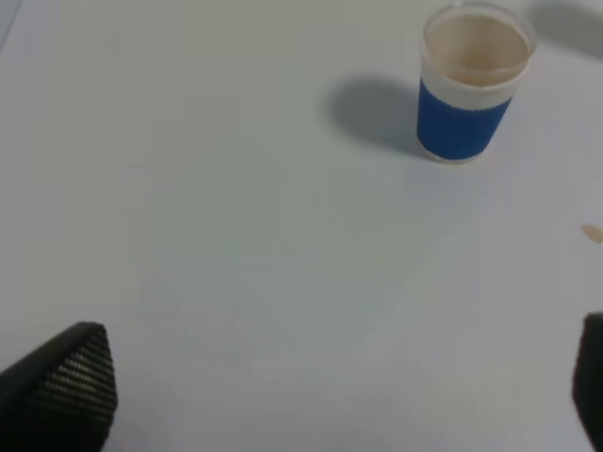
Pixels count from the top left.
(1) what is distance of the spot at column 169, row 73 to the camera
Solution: Around 19.5 in.
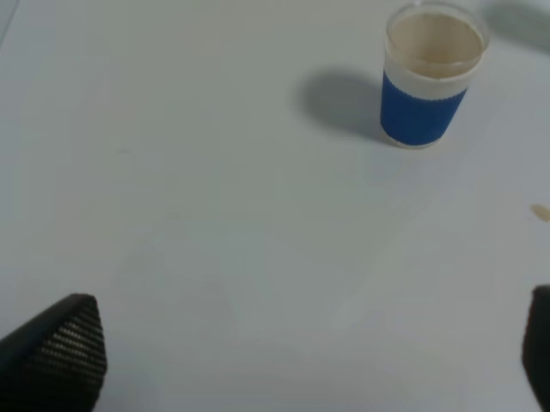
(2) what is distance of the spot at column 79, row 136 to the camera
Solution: Around 17.7 in.
